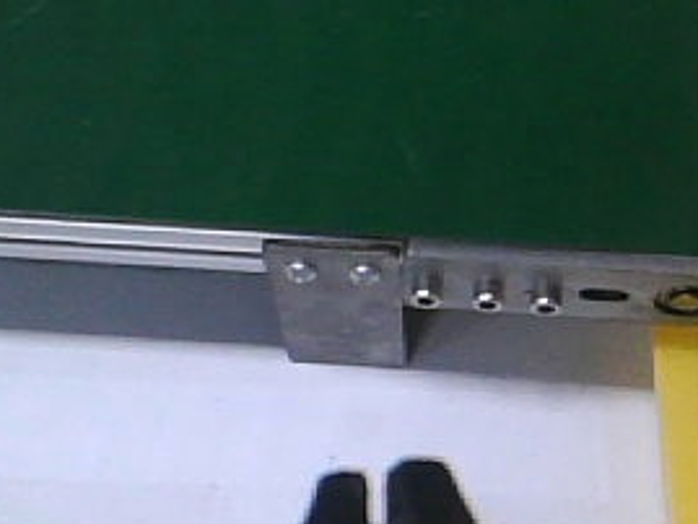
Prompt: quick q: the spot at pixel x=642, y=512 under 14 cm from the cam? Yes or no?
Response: no

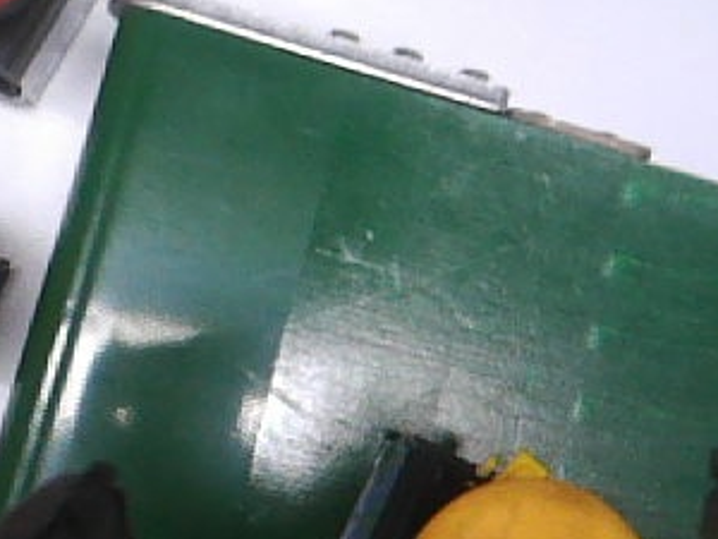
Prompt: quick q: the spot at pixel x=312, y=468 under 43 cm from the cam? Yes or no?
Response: yes

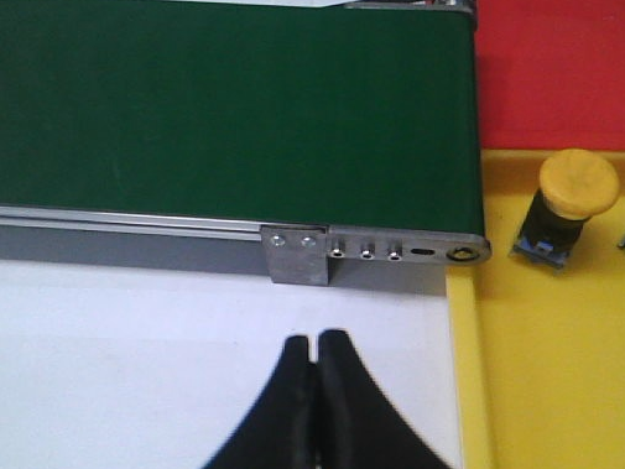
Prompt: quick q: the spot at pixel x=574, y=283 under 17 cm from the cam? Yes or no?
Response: no

